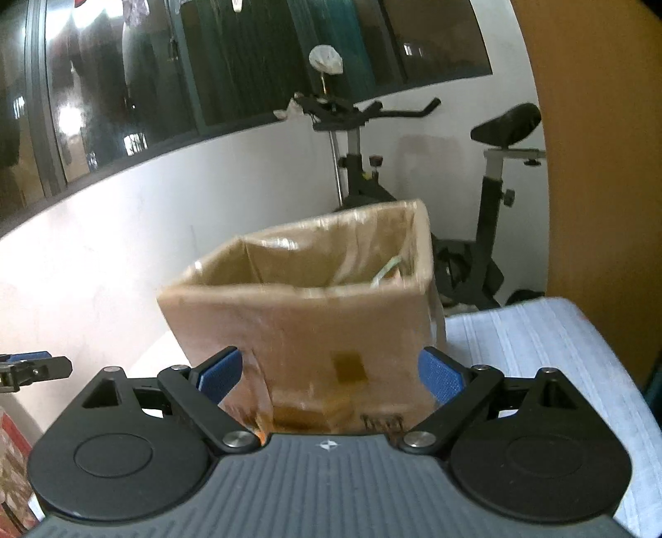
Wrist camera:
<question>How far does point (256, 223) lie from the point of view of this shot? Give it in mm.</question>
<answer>1384</answer>
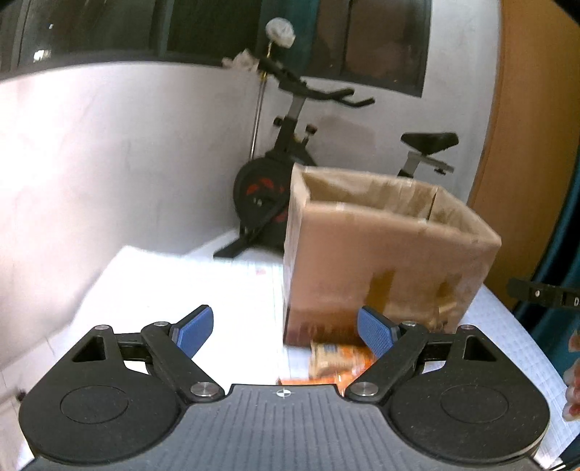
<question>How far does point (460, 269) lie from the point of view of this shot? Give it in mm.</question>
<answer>317</answer>
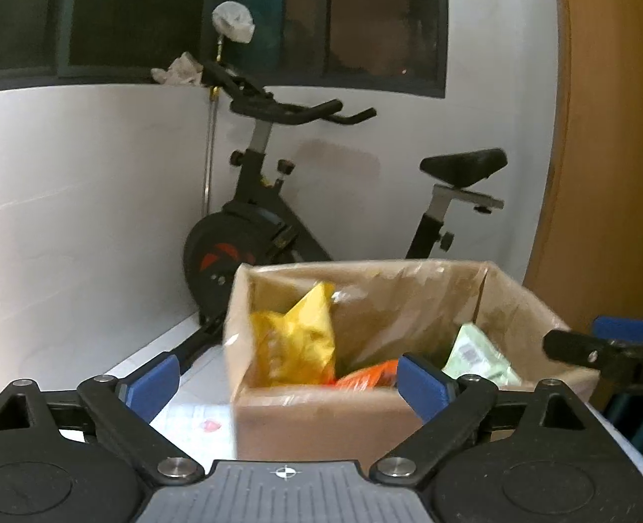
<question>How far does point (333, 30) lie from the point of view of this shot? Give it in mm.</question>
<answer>1294</answer>
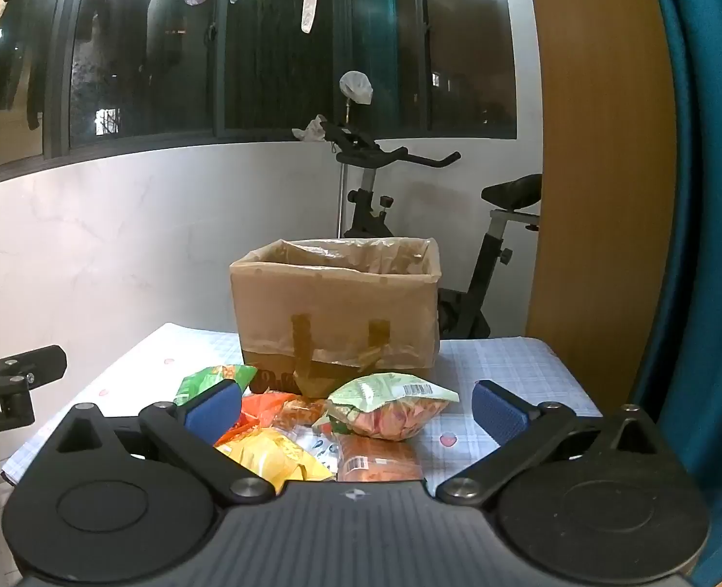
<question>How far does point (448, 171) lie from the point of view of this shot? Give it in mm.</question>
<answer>1471</answer>
